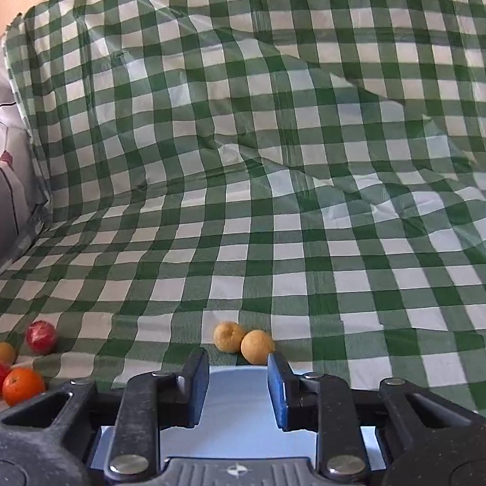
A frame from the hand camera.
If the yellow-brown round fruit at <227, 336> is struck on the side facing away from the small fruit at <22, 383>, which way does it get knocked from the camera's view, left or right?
Left.
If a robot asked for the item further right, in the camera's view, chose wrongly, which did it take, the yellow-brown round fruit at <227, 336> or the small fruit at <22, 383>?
The small fruit.
